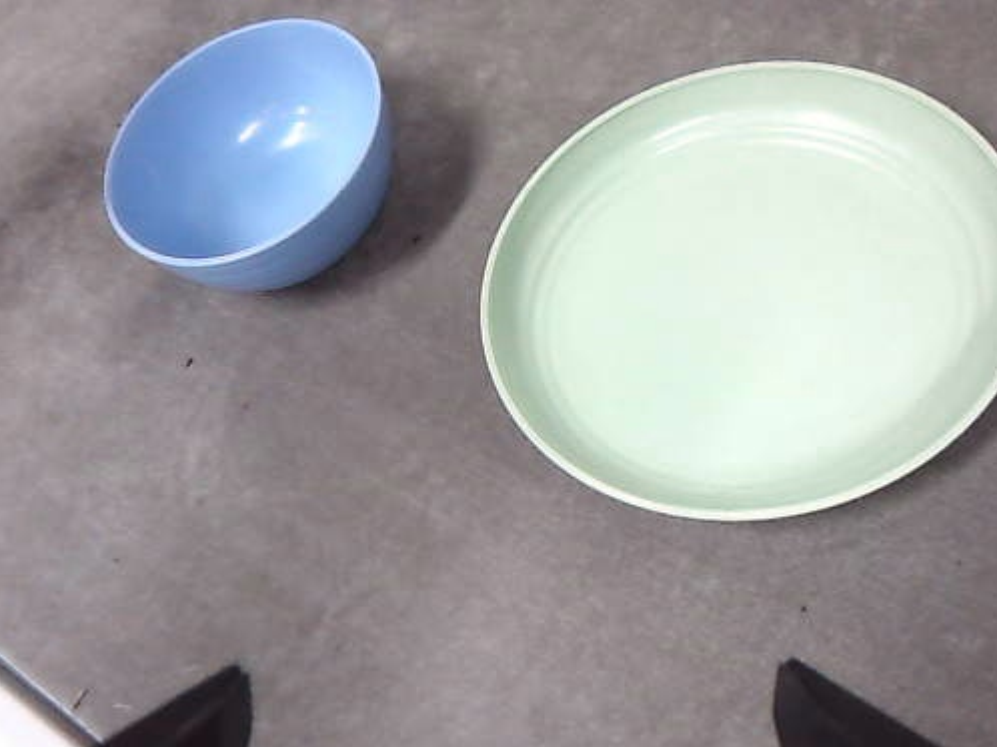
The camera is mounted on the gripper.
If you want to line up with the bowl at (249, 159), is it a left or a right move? left
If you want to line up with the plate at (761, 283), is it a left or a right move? right
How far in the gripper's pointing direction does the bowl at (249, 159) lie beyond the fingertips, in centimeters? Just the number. 37.7
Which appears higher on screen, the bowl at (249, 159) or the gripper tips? the bowl at (249, 159)
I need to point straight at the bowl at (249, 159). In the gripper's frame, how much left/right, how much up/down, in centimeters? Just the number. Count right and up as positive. (-13.2, 5.6)
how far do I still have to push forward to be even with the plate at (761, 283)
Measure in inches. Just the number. 10.0
